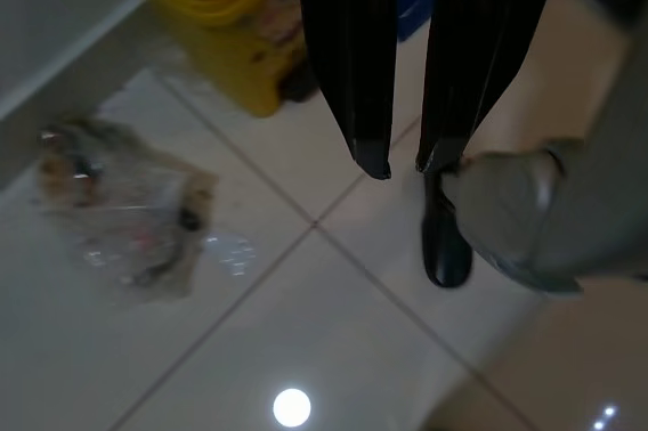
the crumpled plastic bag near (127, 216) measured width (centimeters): 21.6
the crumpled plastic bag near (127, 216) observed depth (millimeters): 521
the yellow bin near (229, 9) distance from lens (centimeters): 39.3
